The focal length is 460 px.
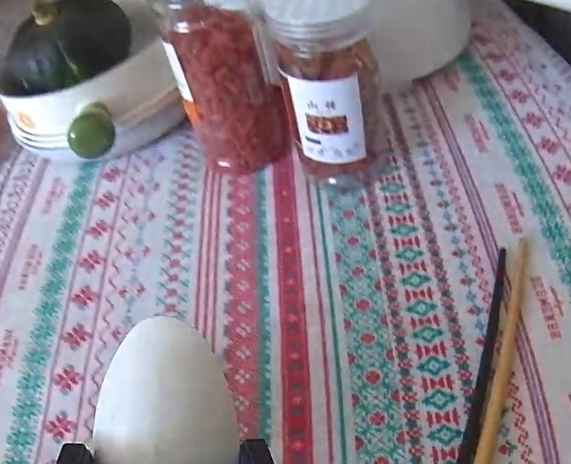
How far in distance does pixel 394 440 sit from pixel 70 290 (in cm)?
21.4

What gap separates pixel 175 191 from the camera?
14.75 inches

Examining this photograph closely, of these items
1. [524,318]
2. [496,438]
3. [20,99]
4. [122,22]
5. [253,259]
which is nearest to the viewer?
[496,438]

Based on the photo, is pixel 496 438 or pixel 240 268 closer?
pixel 496 438

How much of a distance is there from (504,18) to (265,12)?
0.311 m

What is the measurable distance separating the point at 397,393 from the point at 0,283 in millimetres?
266

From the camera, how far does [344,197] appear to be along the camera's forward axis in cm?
34.8

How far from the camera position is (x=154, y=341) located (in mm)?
121

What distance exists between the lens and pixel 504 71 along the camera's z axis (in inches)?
16.53

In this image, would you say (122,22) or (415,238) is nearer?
(415,238)

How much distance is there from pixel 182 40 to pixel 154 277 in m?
0.144

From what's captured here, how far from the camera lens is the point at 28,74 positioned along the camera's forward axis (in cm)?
37.0

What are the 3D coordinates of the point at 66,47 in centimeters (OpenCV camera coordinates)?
(-15.3, -14.0, 36.7)

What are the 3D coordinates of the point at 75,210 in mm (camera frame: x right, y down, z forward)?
(-150, -18, 378)

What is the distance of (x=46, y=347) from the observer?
29.7 cm

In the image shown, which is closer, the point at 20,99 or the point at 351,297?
the point at 351,297

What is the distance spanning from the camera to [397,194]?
1.125 ft

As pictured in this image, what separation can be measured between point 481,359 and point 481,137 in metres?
0.175

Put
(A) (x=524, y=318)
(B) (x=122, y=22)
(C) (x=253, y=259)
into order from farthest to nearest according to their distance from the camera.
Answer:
(B) (x=122, y=22)
(C) (x=253, y=259)
(A) (x=524, y=318)

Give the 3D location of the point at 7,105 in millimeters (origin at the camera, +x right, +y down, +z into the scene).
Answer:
(-206, -103, 376)

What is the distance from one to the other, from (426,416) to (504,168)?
182 millimetres

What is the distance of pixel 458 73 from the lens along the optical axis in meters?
0.425

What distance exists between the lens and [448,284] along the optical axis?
29.2 cm
